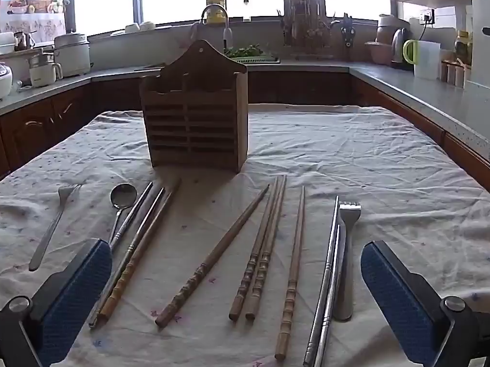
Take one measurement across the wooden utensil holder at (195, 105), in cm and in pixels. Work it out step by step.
Actual span ~ 19.0 cm
Opposite edges: (194, 43), (194, 166)
Apparent span = 166 - 43 = 123 px
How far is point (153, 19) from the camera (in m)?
2.114
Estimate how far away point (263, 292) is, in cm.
21.5
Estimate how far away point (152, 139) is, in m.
0.437
